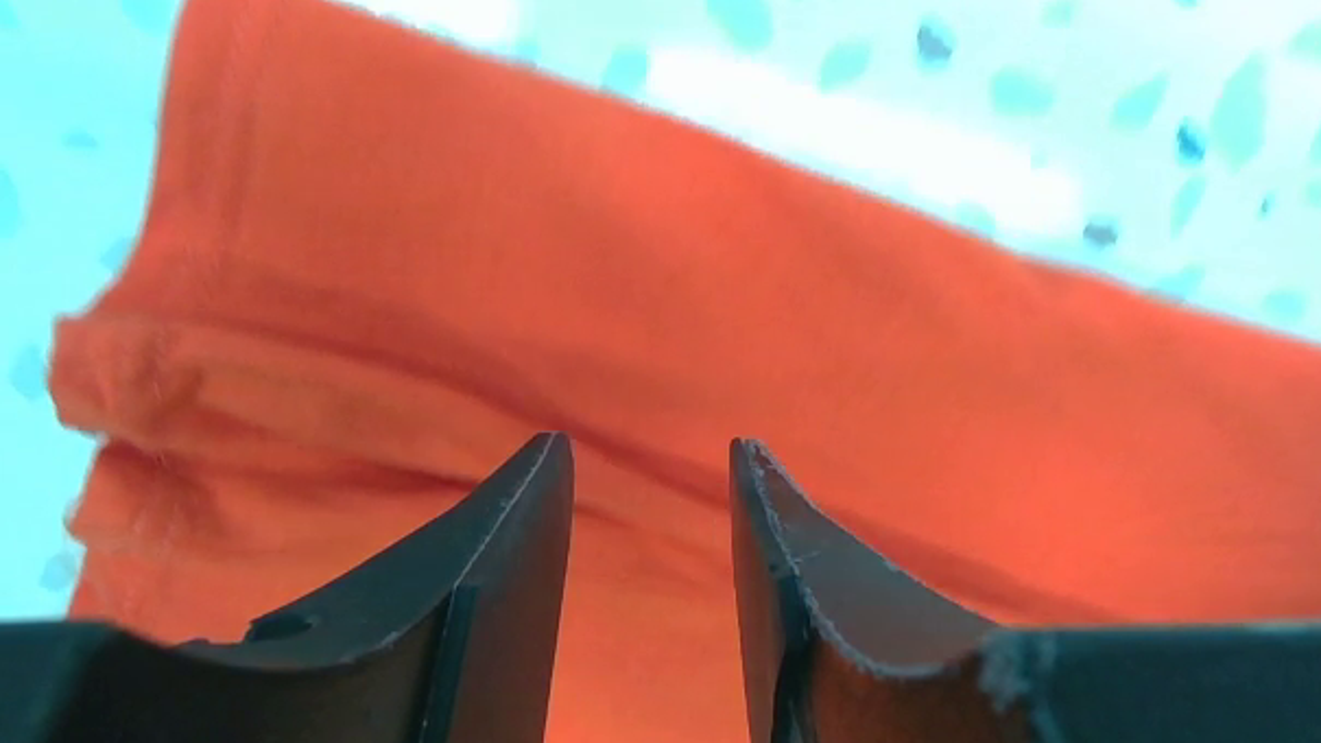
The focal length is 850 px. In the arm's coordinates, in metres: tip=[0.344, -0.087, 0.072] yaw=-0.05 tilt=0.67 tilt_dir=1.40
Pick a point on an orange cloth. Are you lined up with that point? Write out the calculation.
Orange cloth: at (422, 252)
Where the gripper would land if it went straight down: (634, 374)
Offset right in the image: about -0.049 m
Offset up in the image: about 0.030 m
Image right, in the arm's axes = (cos(yaw), sin(yaw)) = (cos(-0.05), sin(-0.05)) = (0.999, -0.050)
Image up, in the arm's axes = (-sin(yaw), cos(yaw)) = (0.050, 0.999)
Move = offset right * image right + offset up * image up = -0.049 * (0.999, -0.050) + 0.030 * (0.050, 0.999) = (-0.047, 0.032) m
New position = tip + move = (0.344, -0.087) + (-0.047, 0.032) = (0.297, -0.055) m
Distance to move = sqrt((-0.047)^2 + 0.032^2) = 0.057 m
Lined up (within 0.02 m)? 0.057 >= 0.02, so no
